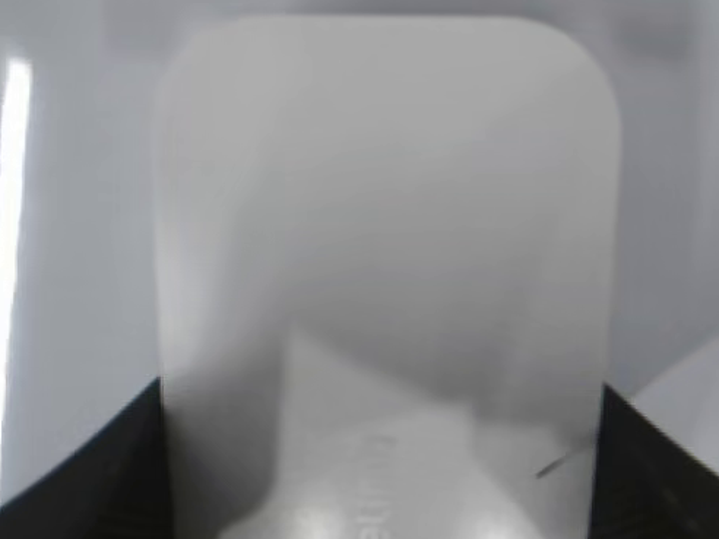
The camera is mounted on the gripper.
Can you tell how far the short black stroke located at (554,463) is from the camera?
9.9 centimetres
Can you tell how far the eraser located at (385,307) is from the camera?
9.5 centimetres
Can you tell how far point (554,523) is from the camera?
10.1 centimetres
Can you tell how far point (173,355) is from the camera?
10.0 centimetres
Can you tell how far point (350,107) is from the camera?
9.1 centimetres
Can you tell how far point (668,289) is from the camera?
12.0 centimetres
